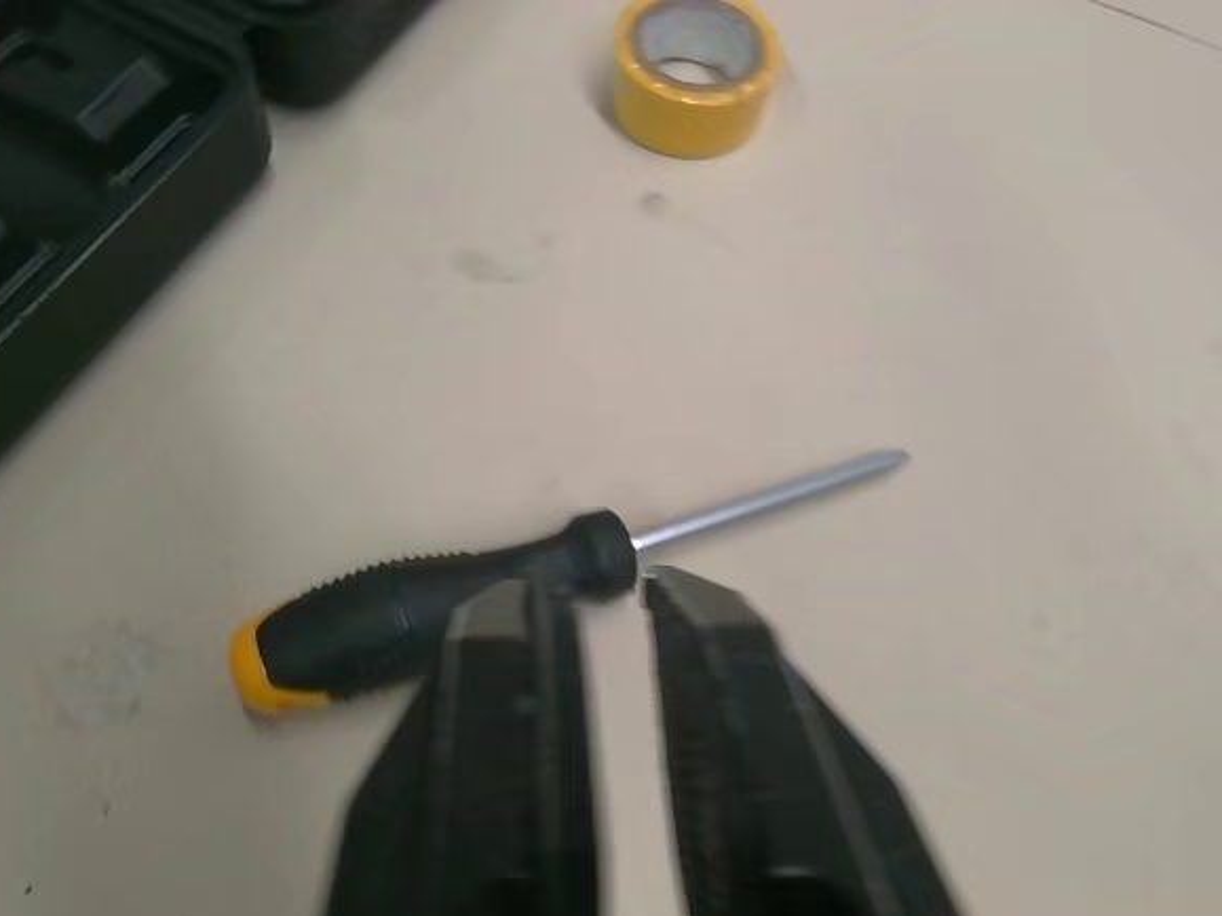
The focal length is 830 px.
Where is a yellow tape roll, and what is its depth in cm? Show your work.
Pixel: (684, 117)
Edge pixels: (617, 79), (773, 79)
Apparent size = 773 − 617 = 156 px
Real size ≈ 4.1 cm
Distance from the camera = focal length × real size ÷ apparent size = 830 × 4.1 ÷ 156 = 21.8 cm
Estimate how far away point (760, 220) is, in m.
0.22
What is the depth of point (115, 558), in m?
0.18
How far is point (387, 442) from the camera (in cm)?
19.5
